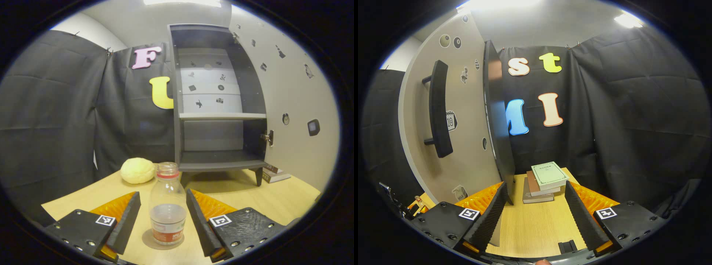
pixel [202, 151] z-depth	15 centimetres
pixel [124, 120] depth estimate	18 centimetres
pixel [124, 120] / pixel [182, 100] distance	10 centimetres
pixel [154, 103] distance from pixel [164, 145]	8 centimetres
